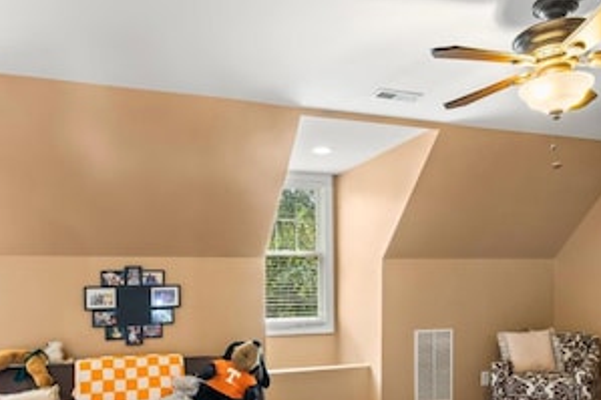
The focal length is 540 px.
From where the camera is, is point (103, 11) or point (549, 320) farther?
point (549, 320)

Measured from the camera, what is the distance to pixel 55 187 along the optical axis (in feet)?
12.7

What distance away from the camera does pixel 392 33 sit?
2.70 metres

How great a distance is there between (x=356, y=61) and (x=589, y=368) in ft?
11.1

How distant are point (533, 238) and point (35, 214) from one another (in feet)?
14.2

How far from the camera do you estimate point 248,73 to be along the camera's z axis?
3.17m

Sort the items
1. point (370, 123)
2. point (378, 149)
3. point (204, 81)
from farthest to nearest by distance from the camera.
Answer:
point (378, 149) → point (370, 123) → point (204, 81)

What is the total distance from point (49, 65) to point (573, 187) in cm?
426

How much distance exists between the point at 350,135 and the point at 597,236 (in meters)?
2.67

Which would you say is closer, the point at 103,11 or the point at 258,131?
the point at 103,11

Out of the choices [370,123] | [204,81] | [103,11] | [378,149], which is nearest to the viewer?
[103,11]

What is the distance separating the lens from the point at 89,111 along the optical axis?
11.5ft

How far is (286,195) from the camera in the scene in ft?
18.2

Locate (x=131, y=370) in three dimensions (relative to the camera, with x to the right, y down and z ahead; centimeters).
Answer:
(-122, 125, 385)

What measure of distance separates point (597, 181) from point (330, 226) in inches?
99.1

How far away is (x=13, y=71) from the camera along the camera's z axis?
3.20 metres

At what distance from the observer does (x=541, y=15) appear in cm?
243

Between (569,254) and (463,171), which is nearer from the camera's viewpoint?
(463,171)

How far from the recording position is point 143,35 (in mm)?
2745

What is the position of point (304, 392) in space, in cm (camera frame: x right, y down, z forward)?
(4, 175, 468)

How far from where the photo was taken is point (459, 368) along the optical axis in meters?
4.97

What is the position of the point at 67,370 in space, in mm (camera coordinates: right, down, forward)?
(-1667, 1240, 3819)

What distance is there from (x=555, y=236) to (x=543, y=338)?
1.05 meters
